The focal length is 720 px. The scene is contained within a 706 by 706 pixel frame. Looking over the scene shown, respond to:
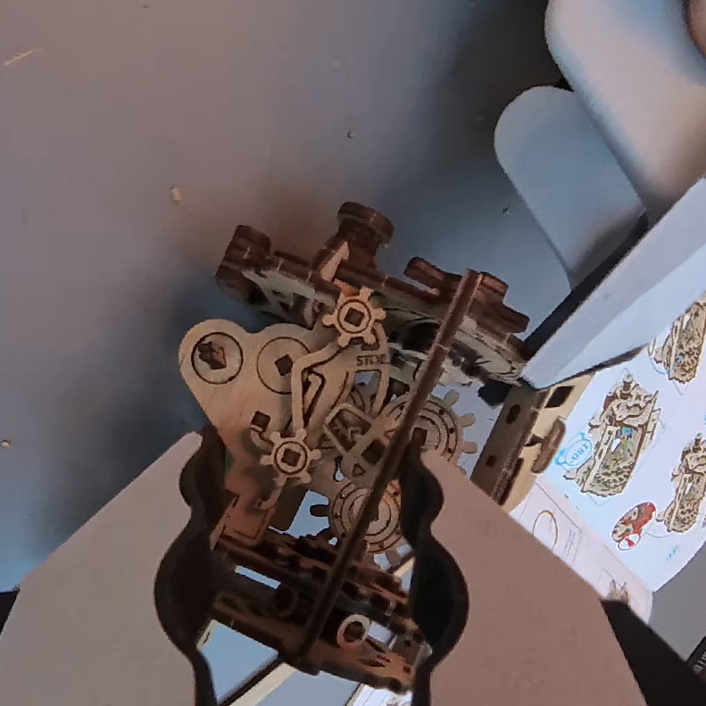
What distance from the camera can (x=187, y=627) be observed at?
94 millimetres

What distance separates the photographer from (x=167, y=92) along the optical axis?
0.170 meters

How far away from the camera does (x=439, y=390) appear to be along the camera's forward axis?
0.224 m

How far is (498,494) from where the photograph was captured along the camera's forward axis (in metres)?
0.166

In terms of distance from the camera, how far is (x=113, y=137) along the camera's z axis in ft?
0.541

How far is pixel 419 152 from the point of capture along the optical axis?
0.213m

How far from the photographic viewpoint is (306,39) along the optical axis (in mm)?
188

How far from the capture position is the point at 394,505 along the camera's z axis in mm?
143

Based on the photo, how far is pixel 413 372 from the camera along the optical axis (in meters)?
0.154
